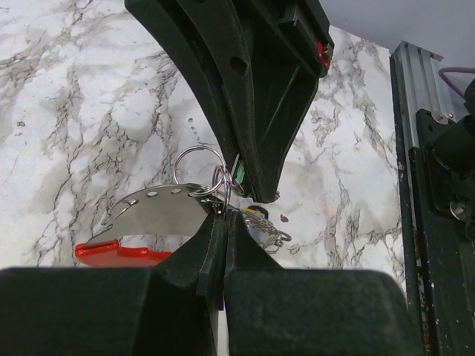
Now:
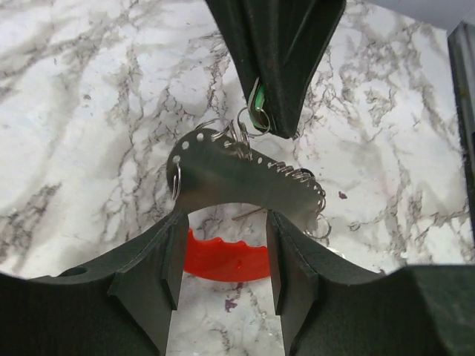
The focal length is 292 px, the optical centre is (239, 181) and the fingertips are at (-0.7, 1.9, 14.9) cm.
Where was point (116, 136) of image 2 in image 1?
[53, 166]
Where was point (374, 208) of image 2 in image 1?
[314, 230]
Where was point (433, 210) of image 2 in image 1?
[369, 228]
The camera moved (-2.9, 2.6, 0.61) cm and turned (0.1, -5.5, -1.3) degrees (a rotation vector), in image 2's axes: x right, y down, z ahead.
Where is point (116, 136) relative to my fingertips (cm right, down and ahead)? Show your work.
Match in image 1: (53, 166)
Lens distortion: small
Corrected for the turn = (53, 166) rotated by (-0.1, 5.5, 1.3) degrees = (91, 164)
Parallax in y = 164 - 136 = 28 px
Pixels from centre = 164 - 181 = -17 px
Depth = (focal length * move down - pixels from centre * move ahead) / parallax = (292 * 2.6 - (-17) * 0.61) / 28 = (759.2 - (-10.37)) / 28 = 769.57 / 28 = 27.5 cm
Right of the camera = (x - centre x) * depth / focal length = (116 - 239) * 27.5 / 292 = -11.6 cm
Down from the camera = (y - centre y) * depth / focal length = (136 - 181) * 27.5 / 292 = -4.2 cm
Offset = (right, down, depth) - fingertips = (-11.6, -4.2, 27.5) - (-0.7, 1.9, 14.9) = (-10.9, -6.1, 12.6) cm
Between the fingers? no
